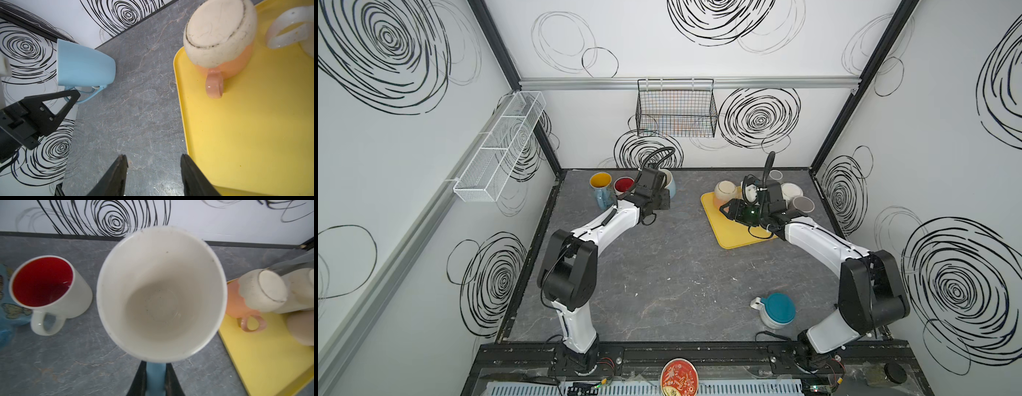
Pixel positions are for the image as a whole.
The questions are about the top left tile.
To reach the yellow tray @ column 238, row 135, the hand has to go right.
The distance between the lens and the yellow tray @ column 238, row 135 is 17 cm.
